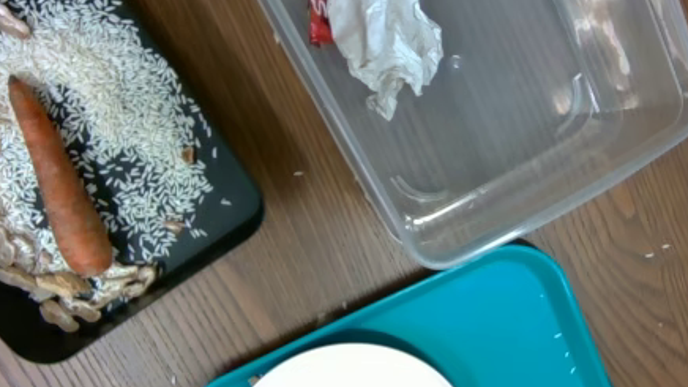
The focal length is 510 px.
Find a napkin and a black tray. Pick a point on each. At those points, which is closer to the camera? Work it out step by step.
Napkin: pixel (388, 33), depth: about 29.8 cm
Black tray: pixel (199, 237), depth: about 34.6 cm
Depths: 29.8 < 34.6
Answer: napkin
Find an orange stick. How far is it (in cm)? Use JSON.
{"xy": [59, 182], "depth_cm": 30.8}
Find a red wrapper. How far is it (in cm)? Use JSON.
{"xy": [321, 8], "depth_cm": 30.9}
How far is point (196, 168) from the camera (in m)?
0.34
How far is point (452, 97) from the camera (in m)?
0.36
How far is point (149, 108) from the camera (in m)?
0.33
